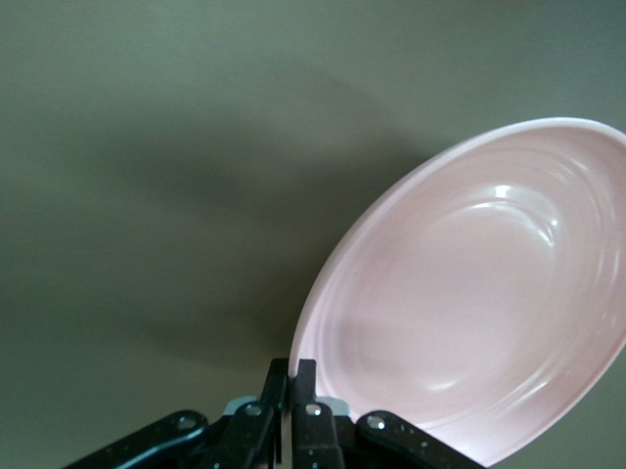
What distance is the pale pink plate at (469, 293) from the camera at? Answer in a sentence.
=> Its depth is about 0.229 m.
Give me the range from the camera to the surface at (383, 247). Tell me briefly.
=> Looks like 0.202 m.
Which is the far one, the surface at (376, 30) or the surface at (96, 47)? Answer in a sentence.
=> The surface at (376, 30) is the farther one.
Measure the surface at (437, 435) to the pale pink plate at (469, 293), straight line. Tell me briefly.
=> Around 0.089 m.
